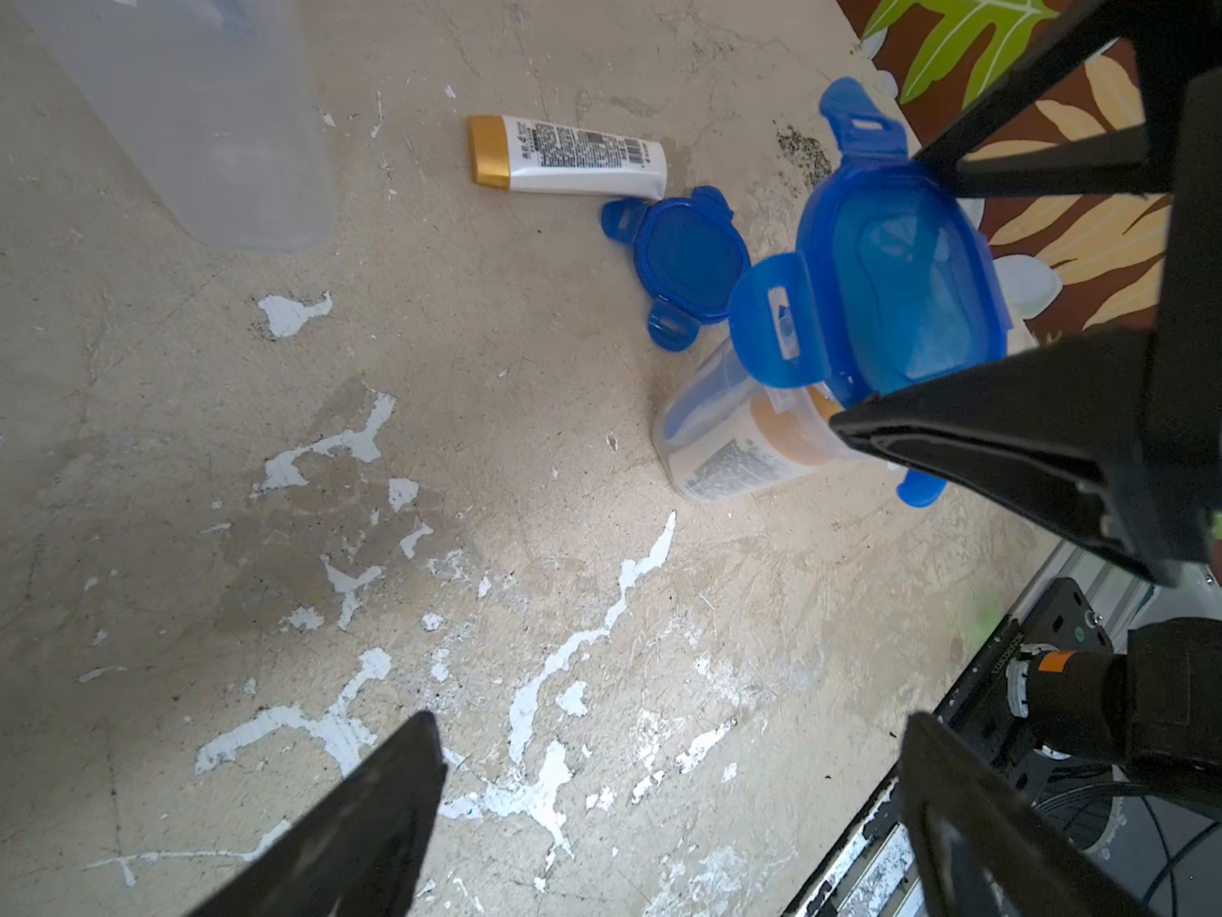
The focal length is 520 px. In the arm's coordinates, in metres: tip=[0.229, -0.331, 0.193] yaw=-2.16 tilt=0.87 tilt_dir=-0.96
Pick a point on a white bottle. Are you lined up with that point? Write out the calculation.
White bottle: at (744, 463)
Where the gripper would land if lowered vertically: (526, 679)
Error right in the image ≈ 0.078 m
Error up in the image ≈ 0.091 m
Image right, in the arm's axes = (cos(yaw), sin(yaw)) = (cos(-2.16), sin(-2.16)) = (-0.556, -0.831)
Image up, in the arm's axes = (-sin(yaw), cos(yaw)) = (0.831, -0.556)
Move = error right * image right + error up * image up = 0.078 * (-0.556, -0.831) + 0.091 * (0.831, -0.556) = (0.032, -0.115) m
New position = tip + move = (0.229, -0.331) + (0.032, -0.115) = (0.261, -0.446) m
Length of the move = sqrt(0.032^2 + (-0.115)^2) = 0.119 m
Lined up (within 0.02 m)? 0.119 >= 0.02, so no
